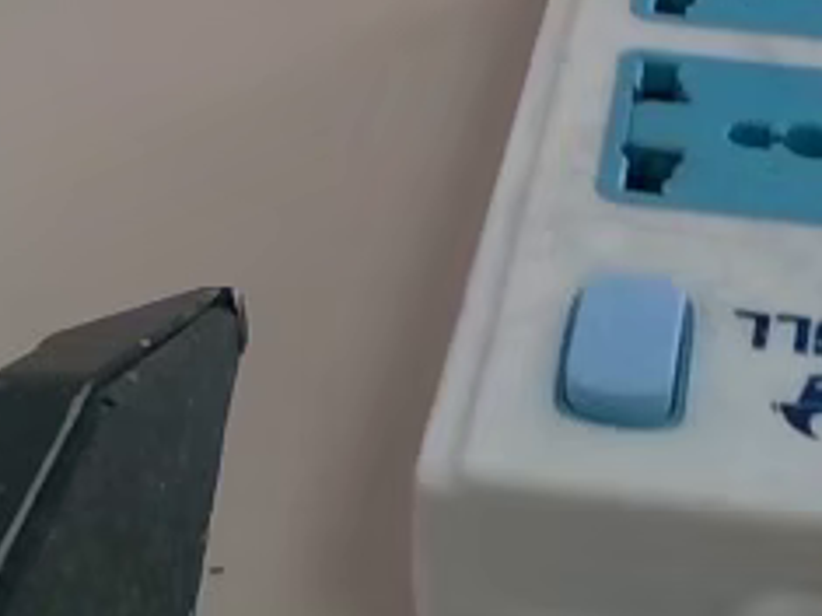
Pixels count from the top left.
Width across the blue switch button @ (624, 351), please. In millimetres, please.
12 millimetres
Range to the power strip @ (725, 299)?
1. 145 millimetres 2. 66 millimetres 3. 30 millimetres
1. 145 millimetres
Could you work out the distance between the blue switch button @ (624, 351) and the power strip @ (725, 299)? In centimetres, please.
1.6 centimetres
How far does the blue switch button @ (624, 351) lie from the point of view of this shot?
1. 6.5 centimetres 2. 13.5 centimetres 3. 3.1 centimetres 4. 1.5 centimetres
2. 13.5 centimetres
